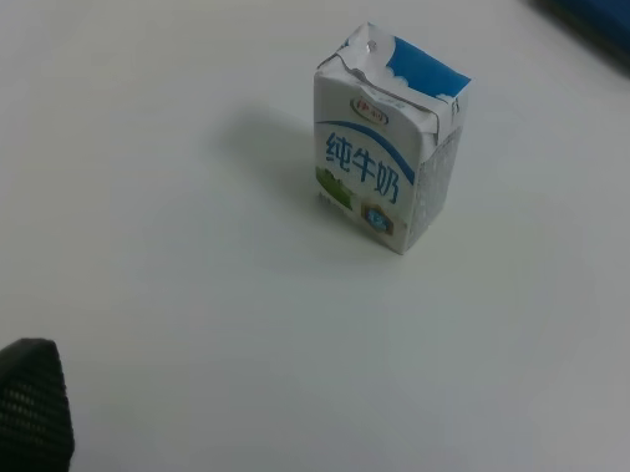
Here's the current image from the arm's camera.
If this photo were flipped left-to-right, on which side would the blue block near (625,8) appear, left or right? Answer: left
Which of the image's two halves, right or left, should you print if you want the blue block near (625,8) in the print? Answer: right
